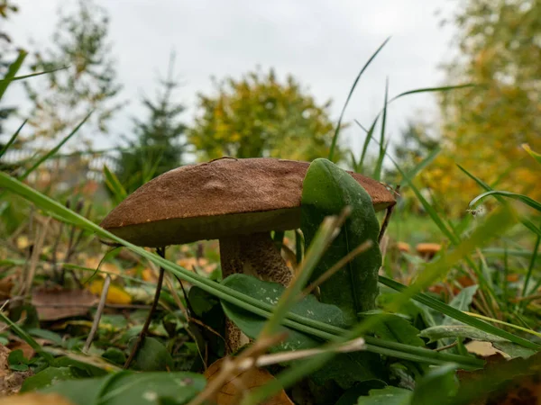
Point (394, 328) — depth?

0.230 m.

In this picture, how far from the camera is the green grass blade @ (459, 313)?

0.226 m.

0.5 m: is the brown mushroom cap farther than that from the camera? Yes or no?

No.

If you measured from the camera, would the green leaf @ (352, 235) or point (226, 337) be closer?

The green leaf @ (352, 235).

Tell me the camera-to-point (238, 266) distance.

0.283 m.

